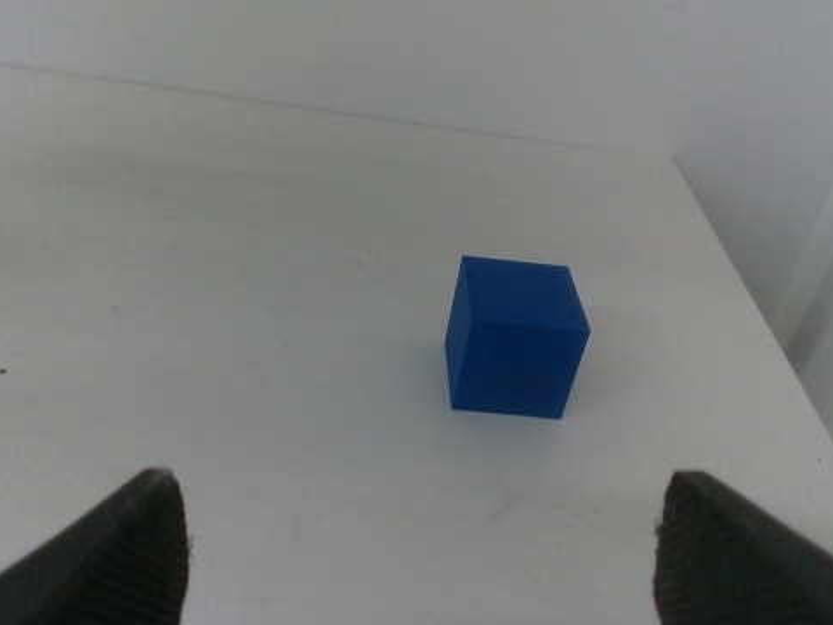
(1) I need to center on the blue cube at (518, 328). Shift left or right?
A. right B. left
Solution: A
(2) Distance from the jaw tips to the blue cube at (518, 328) along the approach axis?
A. 45 centimetres B. 21 centimetres
Solution: B
